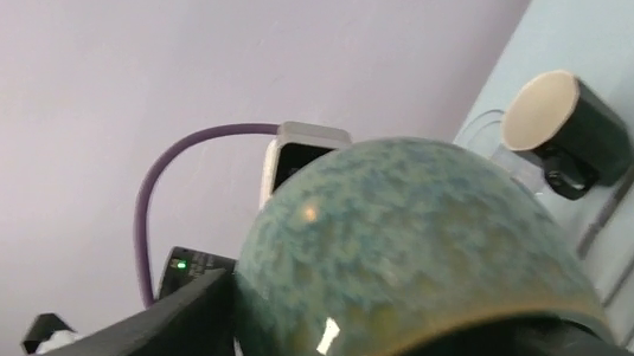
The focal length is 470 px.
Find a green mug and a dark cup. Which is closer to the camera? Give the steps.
Green mug: at (403, 245), depth ≈ 9.7 cm
Dark cup: at (558, 124), depth ≈ 39.4 cm
Comparison: 9.7 < 39.4
Closer to the camera: green mug
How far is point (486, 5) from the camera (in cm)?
77.4
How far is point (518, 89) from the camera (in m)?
0.651
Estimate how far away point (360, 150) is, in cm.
12.1
